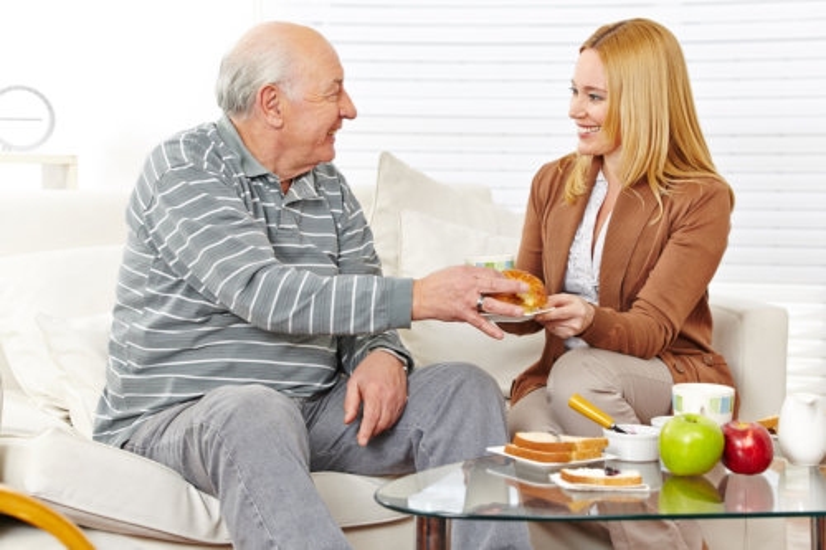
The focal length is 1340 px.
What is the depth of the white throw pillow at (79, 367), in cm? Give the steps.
Edges: (85, 315), (88, 437)
True span ~ 23.2 cm
Apparent span = sqrt((88 - 85)**2 + (437 - 315)**2) = 122 px
Distance = focal length * true span / apparent span = 1340 * 23.2 / 122 = 254.8 cm
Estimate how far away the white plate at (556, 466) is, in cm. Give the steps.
Edges: (487, 449), (618, 458)
True span ~ 19.7 cm
Apparent span = sqrt((618 - 487)**2 + (458 - 449)**2) = 131 px
Distance = focal length * true span / apparent span = 1340 * 19.7 / 131 = 201.5 cm
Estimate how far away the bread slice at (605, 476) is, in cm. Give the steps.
Edges: (559, 474), (641, 479)
True span ~ 11.5 cm
Apparent span = sqrt((641 - 559)**2 + (479 - 474)**2) = 82 px
Distance = focal length * true span / apparent span = 1340 * 11.5 / 82 = 187.9 cm
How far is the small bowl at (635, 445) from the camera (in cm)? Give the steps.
Edges: (603, 432), (659, 432)
True span ~ 8.6 cm
Apparent span = 659 - 603 = 56 px
Distance = focal length * true span / apparent span = 1340 * 8.6 / 56 = 205.8 cm
